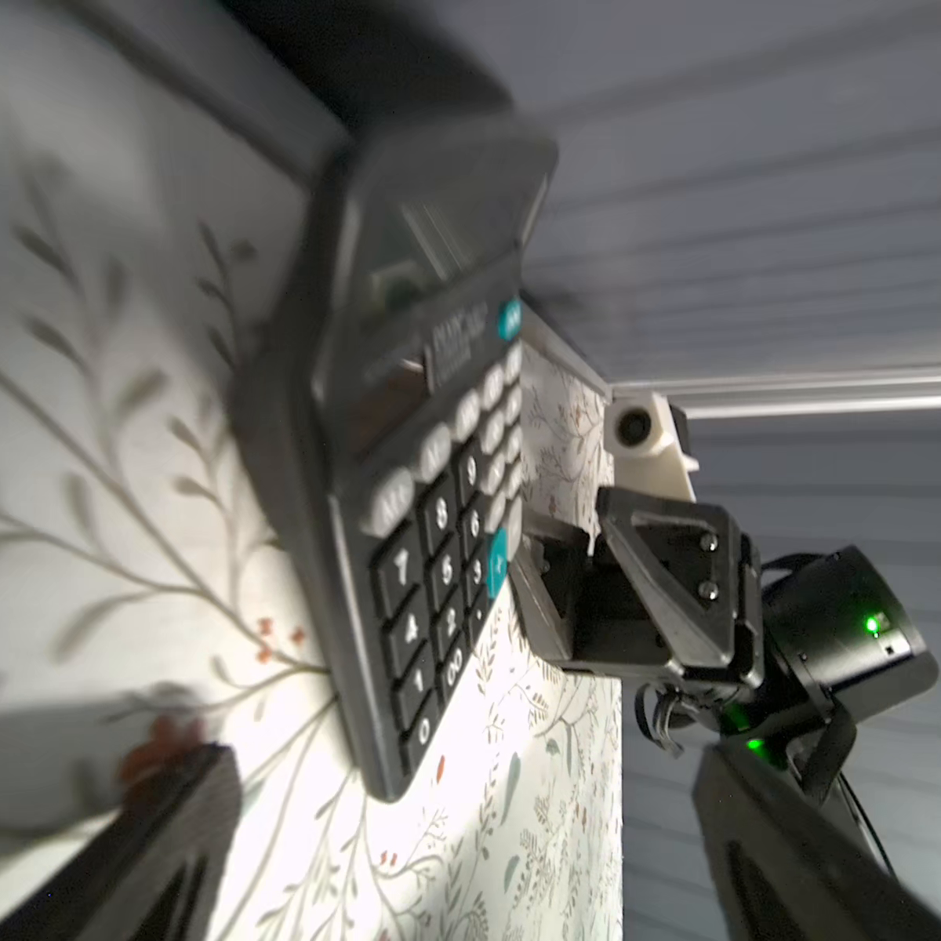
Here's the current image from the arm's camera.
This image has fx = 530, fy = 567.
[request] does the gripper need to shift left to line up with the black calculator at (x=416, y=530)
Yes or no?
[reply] yes
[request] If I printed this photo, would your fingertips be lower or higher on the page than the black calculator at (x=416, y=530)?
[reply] lower
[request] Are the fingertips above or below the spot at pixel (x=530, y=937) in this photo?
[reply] above
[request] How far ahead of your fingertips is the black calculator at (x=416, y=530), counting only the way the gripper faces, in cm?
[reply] 4.4
